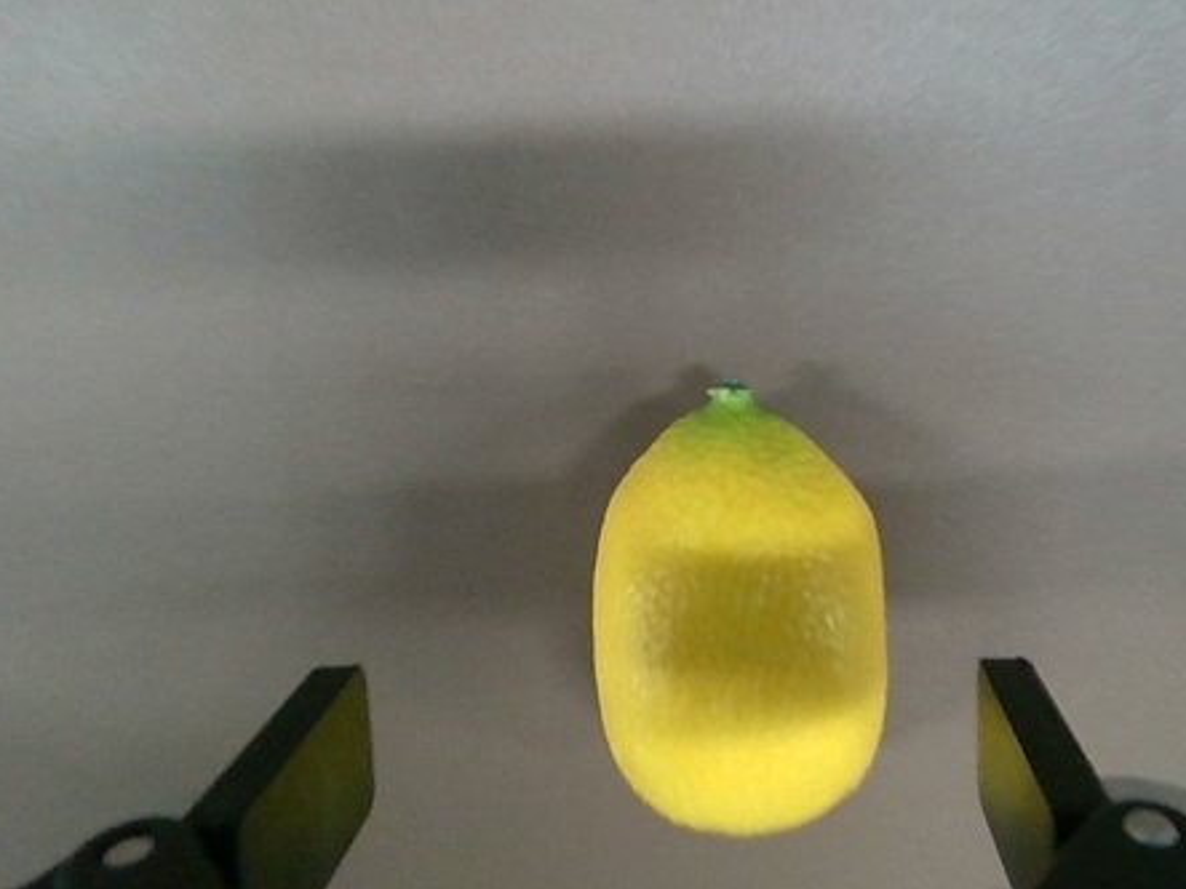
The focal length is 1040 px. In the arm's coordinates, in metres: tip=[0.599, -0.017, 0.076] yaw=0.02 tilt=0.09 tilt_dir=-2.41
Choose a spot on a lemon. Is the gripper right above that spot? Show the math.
Lemon: pixel (738, 615)
Spot straight below the gripper: (690, 607)
Gap right in the image ≈ 0.008 m
Gap up in the image ≈ -0.001 m
Image right, in the arm's axes = (cos(yaw), sin(yaw)) = (cos(0.02), sin(0.02)) = (1.000, 0.020)
Image up, in the arm's axes = (-sin(yaw), cos(yaw)) = (-0.020, 1.000)
Move = gap right × image right + gap up × image up = 0.008 × (1.000, 0.020) + (-0.001) × (-0.020, 1.000) = (0.008, -0.001) m
Goal = tip + move = (0.599, -0.017) + (0.008, -0.001) = (0.607, -0.018) m
Distance to move = √(0.008² + (-0.001)²) = 0.008 m
Lined up (within 0.02 m)? 0.008 < 0.02, so yes
